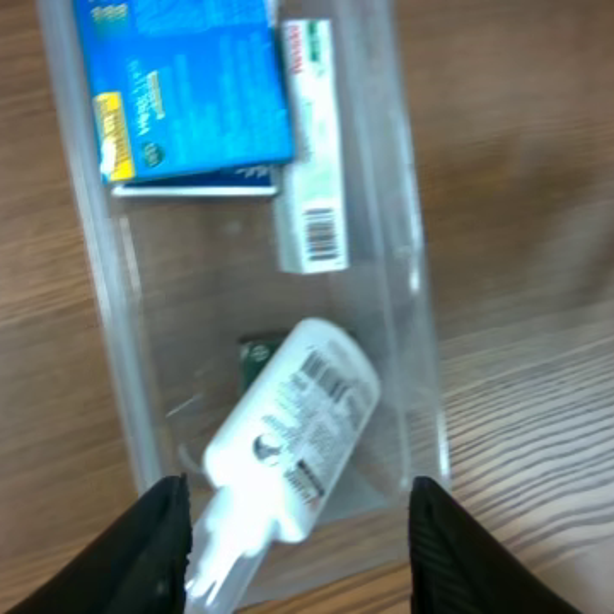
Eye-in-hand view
- tool tip to the blue box near (183, 65): 19.2 cm
- tool tip to the container near (196, 290): 22.7 cm
